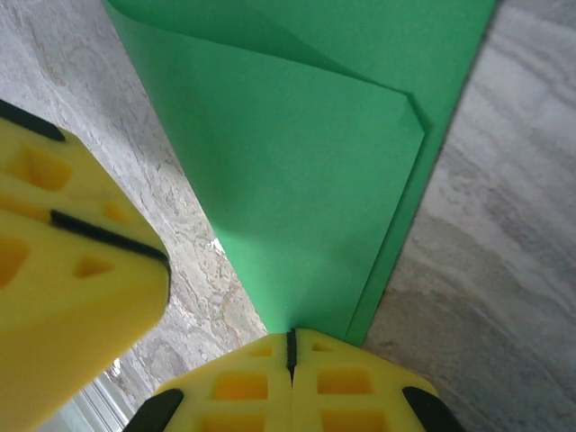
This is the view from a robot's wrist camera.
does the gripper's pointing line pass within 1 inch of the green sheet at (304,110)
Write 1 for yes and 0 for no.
0
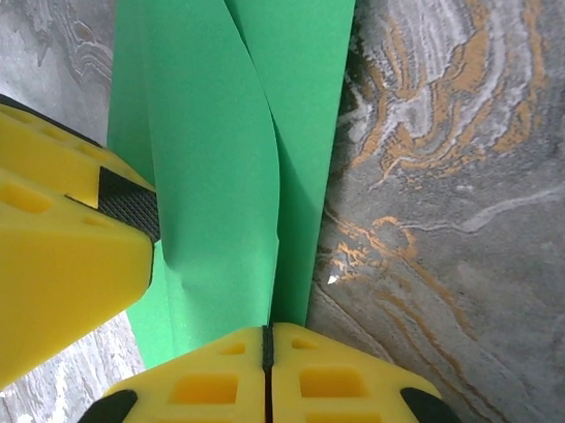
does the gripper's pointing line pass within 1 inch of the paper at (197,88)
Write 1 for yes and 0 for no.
0
